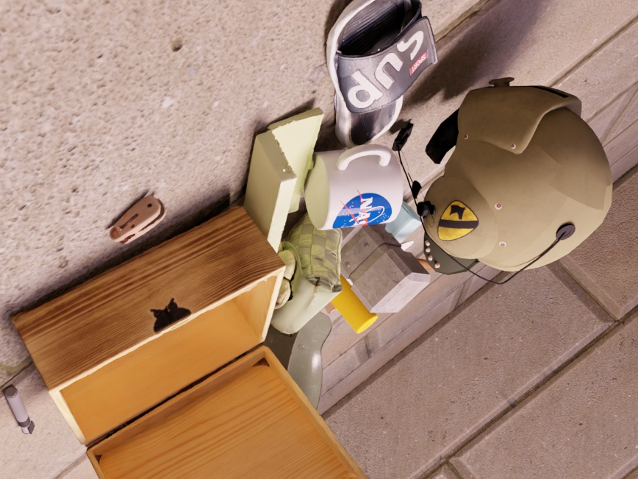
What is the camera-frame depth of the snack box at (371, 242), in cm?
118.2
